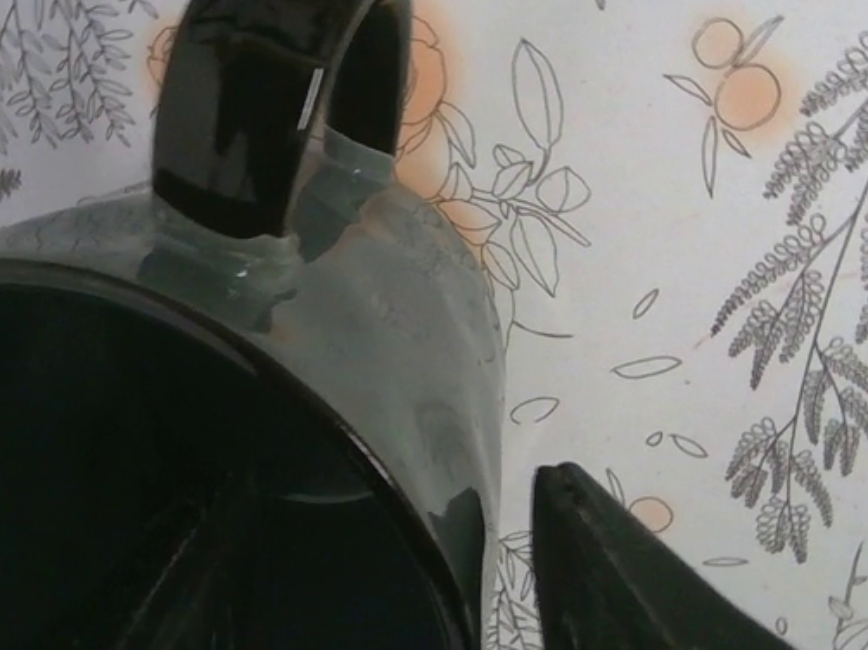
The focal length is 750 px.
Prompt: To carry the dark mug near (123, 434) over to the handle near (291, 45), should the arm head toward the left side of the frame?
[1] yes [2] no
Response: 2

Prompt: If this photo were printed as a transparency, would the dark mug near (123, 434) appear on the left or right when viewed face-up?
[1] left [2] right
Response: 1

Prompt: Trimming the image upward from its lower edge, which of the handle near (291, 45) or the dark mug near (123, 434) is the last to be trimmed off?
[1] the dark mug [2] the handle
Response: 2

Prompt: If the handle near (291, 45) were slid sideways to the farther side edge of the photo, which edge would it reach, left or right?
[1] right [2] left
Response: 1

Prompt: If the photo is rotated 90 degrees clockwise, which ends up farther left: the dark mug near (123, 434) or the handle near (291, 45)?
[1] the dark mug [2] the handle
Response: 1

